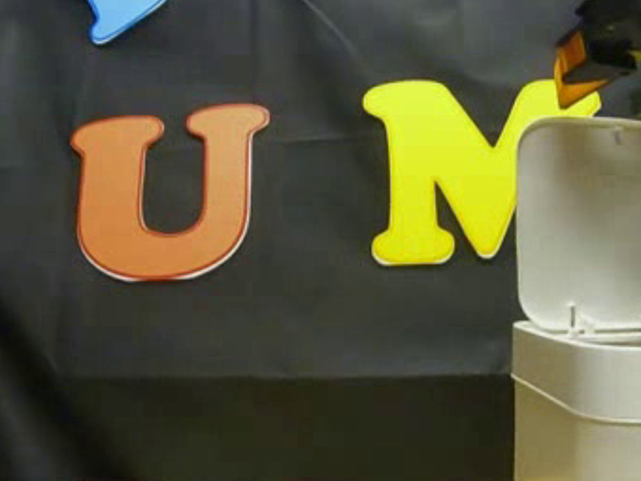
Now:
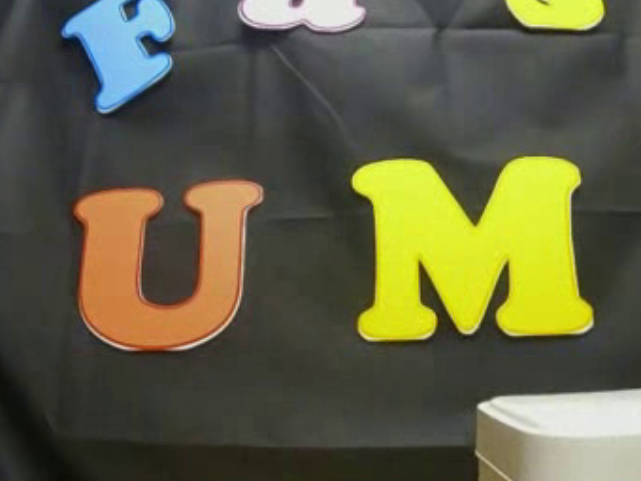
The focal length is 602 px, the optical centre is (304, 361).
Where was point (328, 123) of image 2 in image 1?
[337, 46]
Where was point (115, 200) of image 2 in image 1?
[114, 129]
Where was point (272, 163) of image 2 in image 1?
[278, 86]
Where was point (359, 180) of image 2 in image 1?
[370, 101]
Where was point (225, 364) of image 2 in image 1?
[234, 292]
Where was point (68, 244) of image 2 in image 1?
[66, 175]
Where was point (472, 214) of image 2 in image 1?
[489, 135]
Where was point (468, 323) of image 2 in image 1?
[488, 246]
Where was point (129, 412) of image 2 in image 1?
[134, 348]
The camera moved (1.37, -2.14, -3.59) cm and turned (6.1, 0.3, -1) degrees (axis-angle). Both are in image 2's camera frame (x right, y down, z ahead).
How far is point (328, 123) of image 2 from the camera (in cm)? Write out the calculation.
Same point in image 1: (337, 46)
Lens distortion: too large to triangulate
Depth: about 83.5 cm
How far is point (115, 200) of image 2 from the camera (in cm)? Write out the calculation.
Same point in image 1: (114, 129)
Lens distortion: too large to triangulate
Depth: about 85.1 cm
